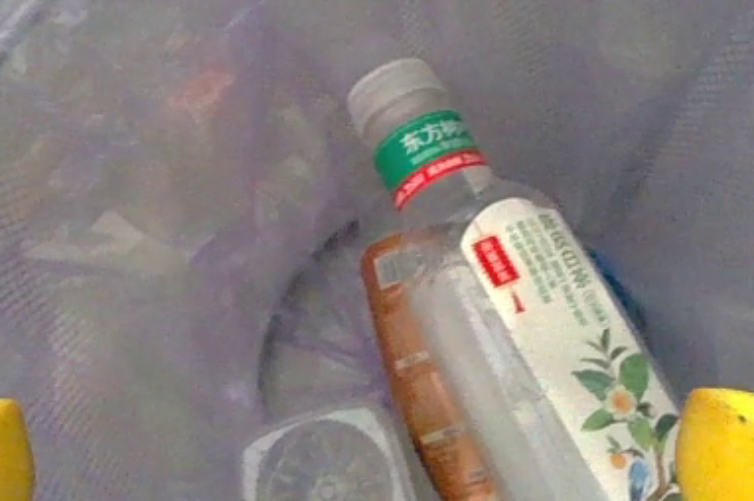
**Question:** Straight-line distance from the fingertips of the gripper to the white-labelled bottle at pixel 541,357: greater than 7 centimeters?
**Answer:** Yes.

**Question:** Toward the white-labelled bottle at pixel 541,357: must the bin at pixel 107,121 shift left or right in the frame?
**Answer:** right

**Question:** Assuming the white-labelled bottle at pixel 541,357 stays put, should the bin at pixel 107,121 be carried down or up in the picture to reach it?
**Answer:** down

